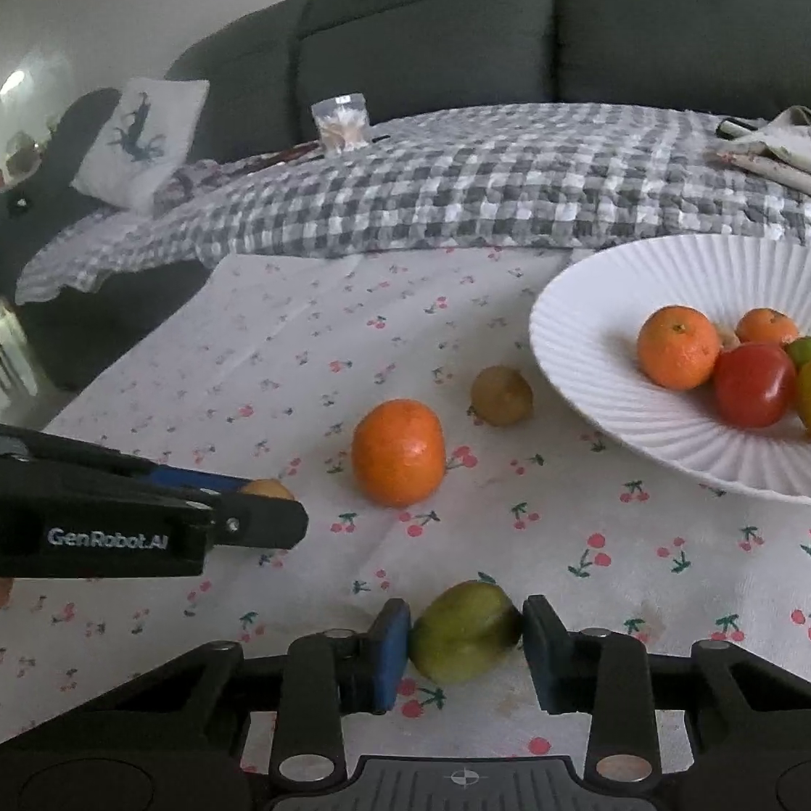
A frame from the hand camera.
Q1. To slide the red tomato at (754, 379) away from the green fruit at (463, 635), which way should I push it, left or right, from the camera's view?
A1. right

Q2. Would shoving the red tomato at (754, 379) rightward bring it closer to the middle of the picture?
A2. no

